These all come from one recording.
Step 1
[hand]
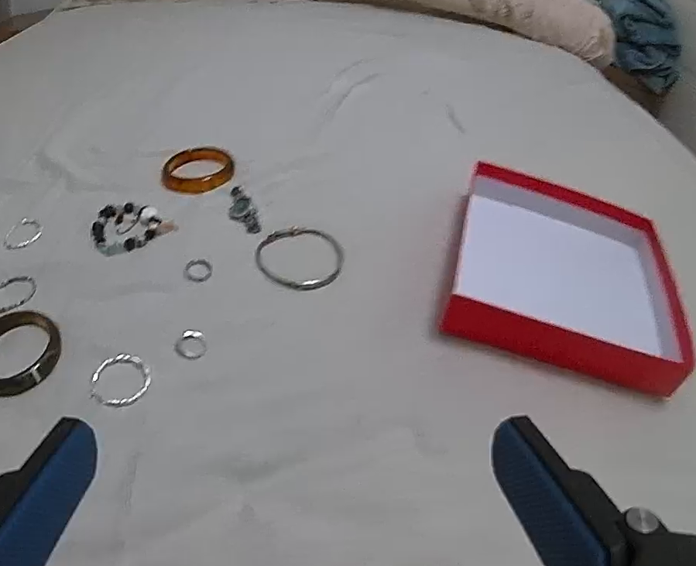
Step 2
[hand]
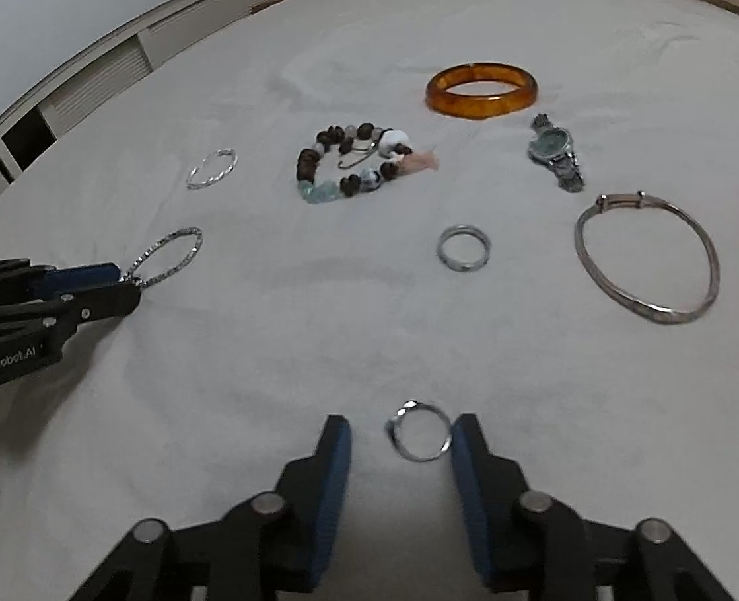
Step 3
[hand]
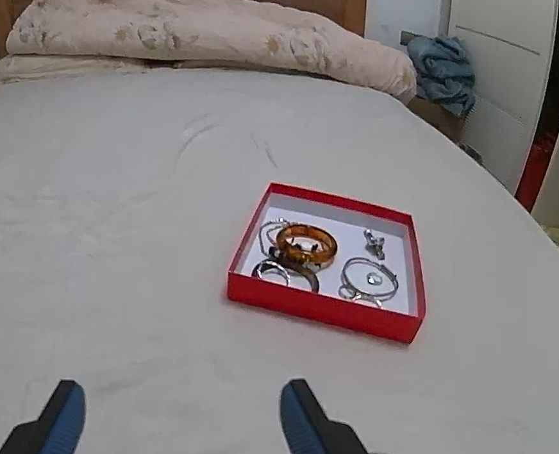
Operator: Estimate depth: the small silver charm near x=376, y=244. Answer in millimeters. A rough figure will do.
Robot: 498
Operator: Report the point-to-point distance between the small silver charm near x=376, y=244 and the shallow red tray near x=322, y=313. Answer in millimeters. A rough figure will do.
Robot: 162
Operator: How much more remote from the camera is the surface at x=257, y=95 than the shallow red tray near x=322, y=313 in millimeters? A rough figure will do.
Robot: 731
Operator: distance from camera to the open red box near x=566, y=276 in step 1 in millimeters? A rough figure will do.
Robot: 394
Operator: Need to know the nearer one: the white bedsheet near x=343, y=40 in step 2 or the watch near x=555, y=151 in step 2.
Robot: watch
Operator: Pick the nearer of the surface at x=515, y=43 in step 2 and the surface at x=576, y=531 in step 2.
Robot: surface at x=576, y=531 in step 2
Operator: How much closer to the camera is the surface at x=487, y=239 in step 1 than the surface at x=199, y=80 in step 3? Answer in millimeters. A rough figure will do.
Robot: 796
